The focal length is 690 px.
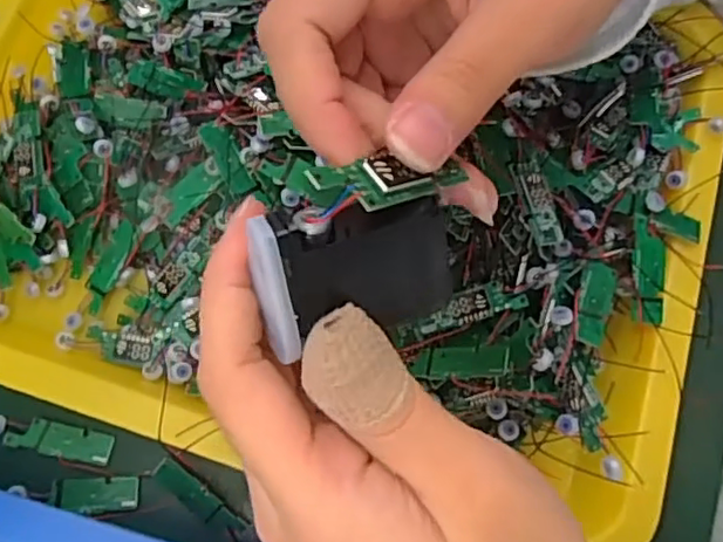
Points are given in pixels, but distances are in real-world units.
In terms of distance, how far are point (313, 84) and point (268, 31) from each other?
1.6cm

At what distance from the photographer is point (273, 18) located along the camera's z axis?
148 millimetres

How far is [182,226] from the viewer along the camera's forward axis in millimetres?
291

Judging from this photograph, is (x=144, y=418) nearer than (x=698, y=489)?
Yes

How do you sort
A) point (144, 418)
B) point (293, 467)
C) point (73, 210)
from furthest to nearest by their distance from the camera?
point (73, 210)
point (144, 418)
point (293, 467)

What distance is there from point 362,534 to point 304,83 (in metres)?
0.095

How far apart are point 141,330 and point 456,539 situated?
0.598 feet

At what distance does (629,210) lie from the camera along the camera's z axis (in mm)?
292

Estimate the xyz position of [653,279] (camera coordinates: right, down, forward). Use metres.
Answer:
(0.117, 0.003, 0.288)

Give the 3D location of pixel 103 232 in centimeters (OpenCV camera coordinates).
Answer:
(-11.5, -1.7, 30.3)

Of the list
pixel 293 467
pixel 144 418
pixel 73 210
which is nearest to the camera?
pixel 293 467

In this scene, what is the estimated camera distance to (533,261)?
10.64 inches

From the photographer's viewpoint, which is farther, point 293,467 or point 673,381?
point 673,381

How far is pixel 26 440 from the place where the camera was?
0.282 metres

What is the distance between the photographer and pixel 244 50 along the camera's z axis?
0.963 feet

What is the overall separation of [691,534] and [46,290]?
28.9 cm

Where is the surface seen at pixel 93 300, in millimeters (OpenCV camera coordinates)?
(-116, 12, 294)

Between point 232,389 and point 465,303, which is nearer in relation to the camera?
point 232,389

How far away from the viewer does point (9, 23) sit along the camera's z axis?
11.60 inches

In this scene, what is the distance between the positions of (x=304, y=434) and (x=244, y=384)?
16 mm

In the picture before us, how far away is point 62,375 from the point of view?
266 millimetres

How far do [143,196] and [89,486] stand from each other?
0.121 metres

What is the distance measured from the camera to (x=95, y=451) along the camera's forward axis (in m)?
0.286
